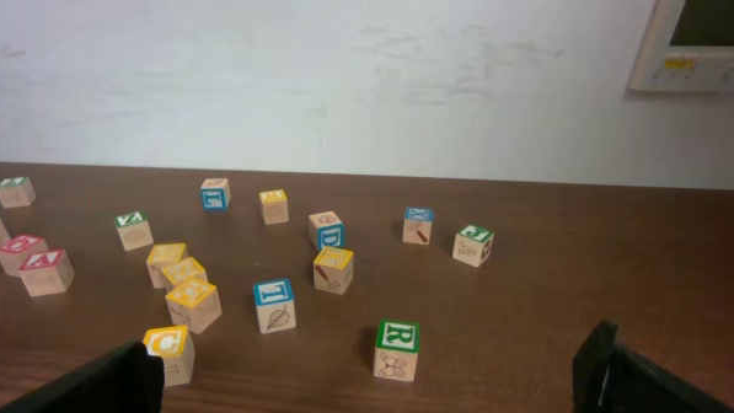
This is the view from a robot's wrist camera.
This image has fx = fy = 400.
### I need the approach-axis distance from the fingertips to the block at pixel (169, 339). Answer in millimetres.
Close to 153 millimetres.

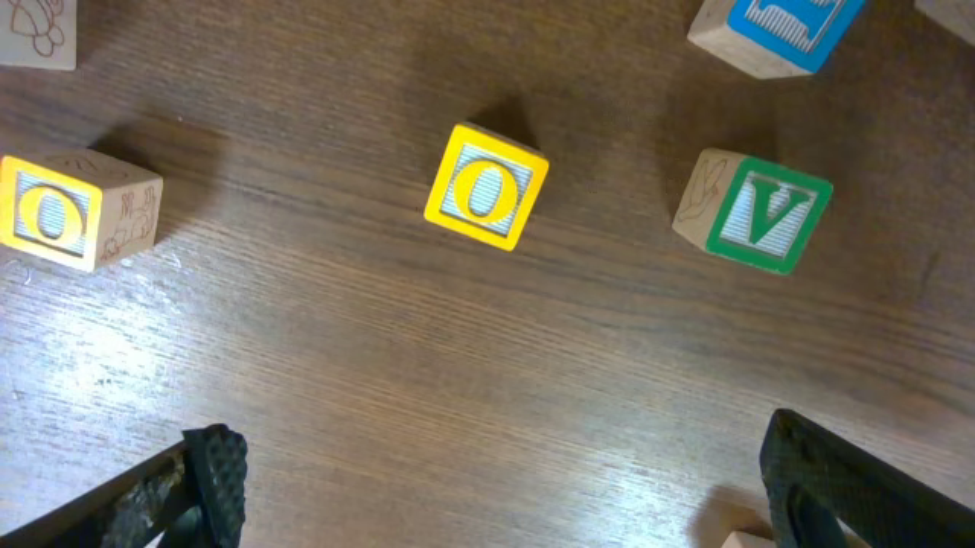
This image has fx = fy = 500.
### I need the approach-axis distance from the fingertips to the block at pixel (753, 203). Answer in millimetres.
Close to 72 millimetres.

